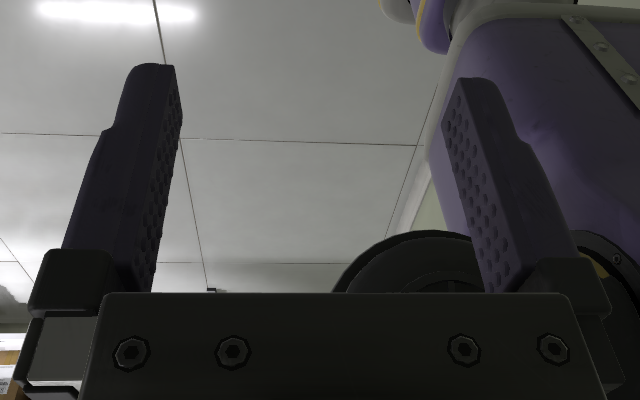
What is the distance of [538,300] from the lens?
74 millimetres

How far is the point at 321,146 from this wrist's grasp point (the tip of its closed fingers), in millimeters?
1582

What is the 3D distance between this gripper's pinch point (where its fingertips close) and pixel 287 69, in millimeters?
1363

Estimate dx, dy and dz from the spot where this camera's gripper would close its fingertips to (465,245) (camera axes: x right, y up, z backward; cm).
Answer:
(5.7, -4.4, -6.5)

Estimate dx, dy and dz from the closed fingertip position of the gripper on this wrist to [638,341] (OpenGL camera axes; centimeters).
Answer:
(11.5, -7.7, -5.0)

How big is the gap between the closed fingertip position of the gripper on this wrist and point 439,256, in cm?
9.0

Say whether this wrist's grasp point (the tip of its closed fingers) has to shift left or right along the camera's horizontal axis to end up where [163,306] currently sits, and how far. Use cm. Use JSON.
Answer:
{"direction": "left", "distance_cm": 2.1}

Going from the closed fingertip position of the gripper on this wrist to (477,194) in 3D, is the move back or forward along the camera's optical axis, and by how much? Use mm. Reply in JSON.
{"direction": "back", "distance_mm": 17}

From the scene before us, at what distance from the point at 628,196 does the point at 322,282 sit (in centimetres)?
230.0

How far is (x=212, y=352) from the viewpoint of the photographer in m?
0.07

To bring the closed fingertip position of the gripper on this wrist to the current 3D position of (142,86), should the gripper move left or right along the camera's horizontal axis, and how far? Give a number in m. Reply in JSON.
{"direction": "left", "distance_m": 0.039}

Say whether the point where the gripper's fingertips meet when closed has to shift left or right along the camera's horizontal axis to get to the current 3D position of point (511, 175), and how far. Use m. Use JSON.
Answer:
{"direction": "right", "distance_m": 0.041}

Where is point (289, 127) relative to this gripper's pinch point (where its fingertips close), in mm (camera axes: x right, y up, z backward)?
(-99, 210, -1497)

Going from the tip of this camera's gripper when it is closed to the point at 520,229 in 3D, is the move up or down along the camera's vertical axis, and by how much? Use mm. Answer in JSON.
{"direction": "down", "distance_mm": 32}

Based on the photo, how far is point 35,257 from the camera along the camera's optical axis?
7.127ft

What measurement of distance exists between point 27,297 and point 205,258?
0.98m

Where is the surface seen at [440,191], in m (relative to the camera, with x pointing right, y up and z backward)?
(0.094, 0.007, -0.386)

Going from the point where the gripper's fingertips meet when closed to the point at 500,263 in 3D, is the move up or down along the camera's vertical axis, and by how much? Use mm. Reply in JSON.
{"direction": "down", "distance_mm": 39}

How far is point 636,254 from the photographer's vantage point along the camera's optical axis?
19.2 cm

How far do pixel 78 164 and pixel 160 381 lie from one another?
72.85 inches
